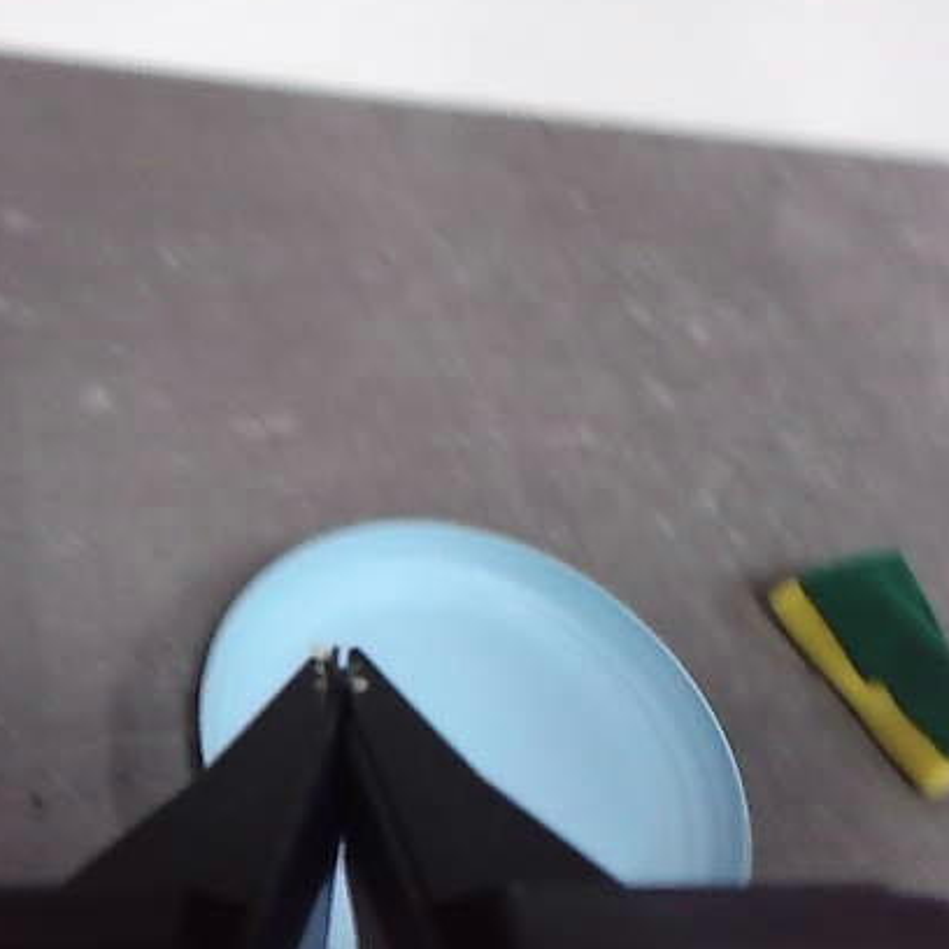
Tool tip up/down in camera frame to the plate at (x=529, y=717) ... down
L/R of the plate w.r.t. gripper ... right
the sponge lateral side vs the fingertips ... right
